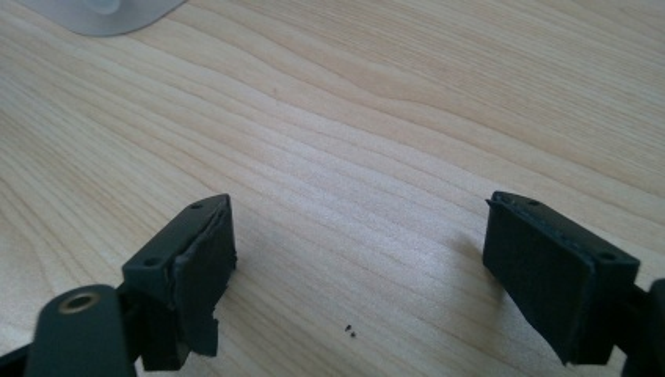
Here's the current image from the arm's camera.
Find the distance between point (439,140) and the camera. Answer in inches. It's 5.0 inches away.
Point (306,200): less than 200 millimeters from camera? Yes
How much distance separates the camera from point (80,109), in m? 0.133 meters or so.
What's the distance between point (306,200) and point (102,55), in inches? 4.6 inches or so.
